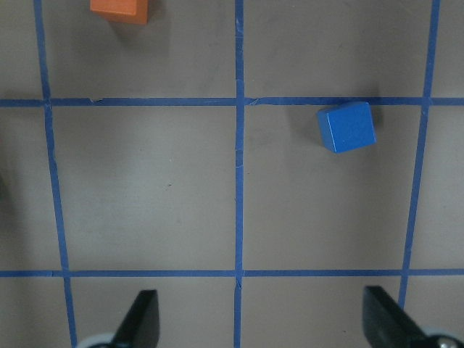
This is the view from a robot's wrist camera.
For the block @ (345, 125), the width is 6.0 cm.
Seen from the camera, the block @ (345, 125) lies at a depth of 38.5 cm.
